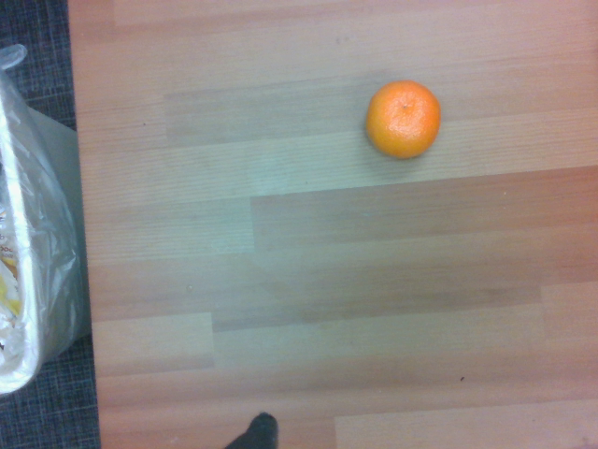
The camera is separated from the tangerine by 40 centimeters.
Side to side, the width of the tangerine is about 5 centimeters.
